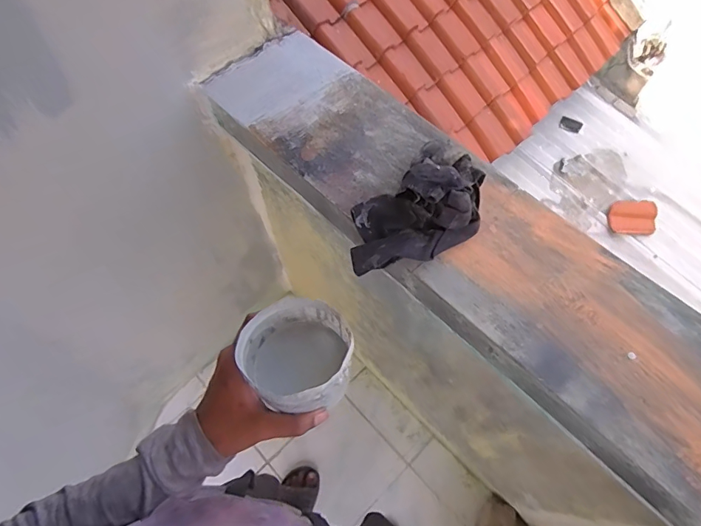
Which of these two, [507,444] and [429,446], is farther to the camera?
[429,446]

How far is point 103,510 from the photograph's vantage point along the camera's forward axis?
0.382 meters

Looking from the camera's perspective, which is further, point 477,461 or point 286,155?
point 477,461

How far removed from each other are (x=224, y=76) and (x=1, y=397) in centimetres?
96.3

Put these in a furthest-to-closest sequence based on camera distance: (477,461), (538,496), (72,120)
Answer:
(477,461) > (538,496) > (72,120)

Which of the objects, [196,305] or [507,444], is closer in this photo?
[507,444]

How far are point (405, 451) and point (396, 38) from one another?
1965 mm

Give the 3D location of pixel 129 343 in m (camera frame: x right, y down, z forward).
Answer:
(-0.593, 0.218, 1.239)

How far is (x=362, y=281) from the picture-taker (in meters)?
0.930

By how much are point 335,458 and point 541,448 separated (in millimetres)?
732

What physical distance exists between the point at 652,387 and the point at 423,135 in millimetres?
471

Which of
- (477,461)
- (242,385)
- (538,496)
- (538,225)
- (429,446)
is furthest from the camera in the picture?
(429,446)

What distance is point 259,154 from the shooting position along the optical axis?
0.736 metres

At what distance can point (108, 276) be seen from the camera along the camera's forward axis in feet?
3.709

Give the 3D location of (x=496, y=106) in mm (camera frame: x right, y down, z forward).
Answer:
(811, -867, 2449)

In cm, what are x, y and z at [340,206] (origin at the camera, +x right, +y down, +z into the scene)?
(-1.3, -8.3, 66.2)

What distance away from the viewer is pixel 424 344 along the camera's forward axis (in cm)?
93.3

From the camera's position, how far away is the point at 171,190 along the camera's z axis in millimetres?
1034

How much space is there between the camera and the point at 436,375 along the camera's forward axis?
1.007 metres

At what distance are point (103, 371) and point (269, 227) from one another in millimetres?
591

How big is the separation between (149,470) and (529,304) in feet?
1.545

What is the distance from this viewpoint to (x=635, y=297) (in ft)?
1.954

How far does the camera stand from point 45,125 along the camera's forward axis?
751 mm
